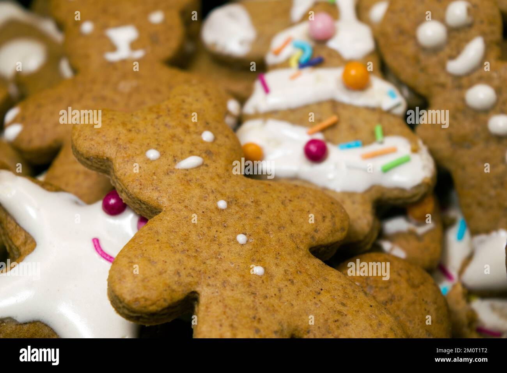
Estimate the physical length of the white icing seen at <336, 160> from the picture. In cm, please.
3.9
